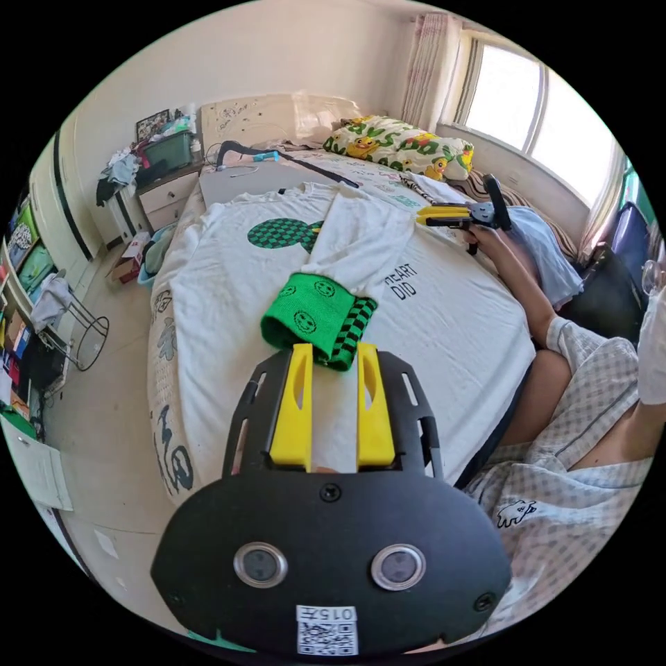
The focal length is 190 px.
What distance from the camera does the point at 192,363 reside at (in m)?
0.202

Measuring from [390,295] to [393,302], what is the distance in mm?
16

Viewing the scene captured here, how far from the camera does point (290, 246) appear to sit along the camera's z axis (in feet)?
1.113

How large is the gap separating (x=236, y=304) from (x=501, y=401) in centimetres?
42.3

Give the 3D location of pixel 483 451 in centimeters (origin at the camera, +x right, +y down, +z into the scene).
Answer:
(22.5, 16.9, 21.4)

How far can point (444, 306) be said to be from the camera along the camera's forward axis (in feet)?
0.970

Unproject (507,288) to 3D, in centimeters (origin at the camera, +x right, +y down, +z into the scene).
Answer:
(45.4, -13.4, 38.3)

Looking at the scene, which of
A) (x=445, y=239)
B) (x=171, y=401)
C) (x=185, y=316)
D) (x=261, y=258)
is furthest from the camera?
(x=445, y=239)

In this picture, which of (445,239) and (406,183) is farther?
(406,183)

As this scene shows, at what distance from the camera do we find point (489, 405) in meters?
0.216

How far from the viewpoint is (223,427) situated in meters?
0.168

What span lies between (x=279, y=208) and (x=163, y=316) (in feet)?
1.276

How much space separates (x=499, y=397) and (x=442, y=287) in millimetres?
216

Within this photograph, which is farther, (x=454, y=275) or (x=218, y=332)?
(x=454, y=275)

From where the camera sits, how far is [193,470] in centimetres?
14.3

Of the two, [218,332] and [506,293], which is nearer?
[218,332]

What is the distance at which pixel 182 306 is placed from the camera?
0.246 meters

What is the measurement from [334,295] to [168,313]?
279mm

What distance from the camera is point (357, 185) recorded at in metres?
0.643

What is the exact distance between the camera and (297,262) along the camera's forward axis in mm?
314

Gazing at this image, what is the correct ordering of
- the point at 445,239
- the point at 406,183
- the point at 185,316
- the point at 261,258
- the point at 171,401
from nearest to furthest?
the point at 171,401
the point at 185,316
the point at 261,258
the point at 445,239
the point at 406,183

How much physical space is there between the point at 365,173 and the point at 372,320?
105.5cm

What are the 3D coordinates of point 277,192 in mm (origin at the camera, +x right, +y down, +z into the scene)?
(-187, -473, 503)
